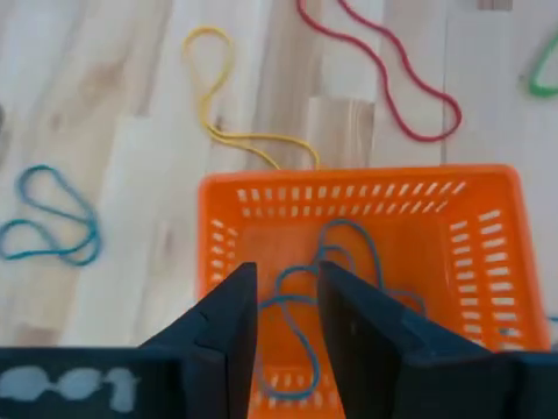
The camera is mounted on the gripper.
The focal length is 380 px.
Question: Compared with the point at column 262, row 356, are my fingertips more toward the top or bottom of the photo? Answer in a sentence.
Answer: The fingertips are nearer the top of the photo than the point at column 262, row 356.

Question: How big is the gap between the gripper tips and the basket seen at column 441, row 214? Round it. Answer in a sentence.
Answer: From the end effector fingertips to the basket it is 15 cm.

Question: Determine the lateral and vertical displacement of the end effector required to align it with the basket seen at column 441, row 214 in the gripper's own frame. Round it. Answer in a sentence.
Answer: The alignment correction needed for the basket seen at column 441, row 214 in the gripper's own frame is 10 cm to the right and 2 cm down.

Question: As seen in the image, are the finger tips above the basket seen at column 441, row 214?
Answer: No.

